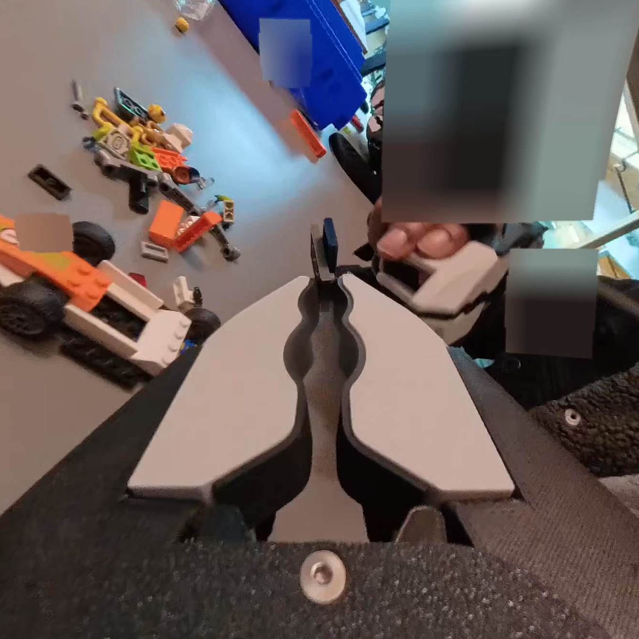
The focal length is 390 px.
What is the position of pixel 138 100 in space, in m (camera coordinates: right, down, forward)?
(-0.131, -0.160, 0.279)

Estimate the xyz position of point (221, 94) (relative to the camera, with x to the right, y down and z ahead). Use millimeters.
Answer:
(-102, -238, 403)

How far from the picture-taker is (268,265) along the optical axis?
0.318 m

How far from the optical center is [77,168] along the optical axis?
0.678 feet

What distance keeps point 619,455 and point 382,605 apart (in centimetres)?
32.6

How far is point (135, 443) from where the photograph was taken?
71 millimetres

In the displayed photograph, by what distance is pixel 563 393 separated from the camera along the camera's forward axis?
32.8 centimetres

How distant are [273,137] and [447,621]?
0.502 m

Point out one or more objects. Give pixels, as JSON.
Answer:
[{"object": "blue bin", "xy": [291, 14]}]

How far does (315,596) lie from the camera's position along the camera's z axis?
0.051 m

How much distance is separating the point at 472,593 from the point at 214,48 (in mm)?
556

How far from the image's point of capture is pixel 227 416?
7.6cm

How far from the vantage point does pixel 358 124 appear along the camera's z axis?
0.872 m

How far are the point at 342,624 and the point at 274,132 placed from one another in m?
0.515

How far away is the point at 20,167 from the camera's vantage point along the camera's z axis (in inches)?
7.13
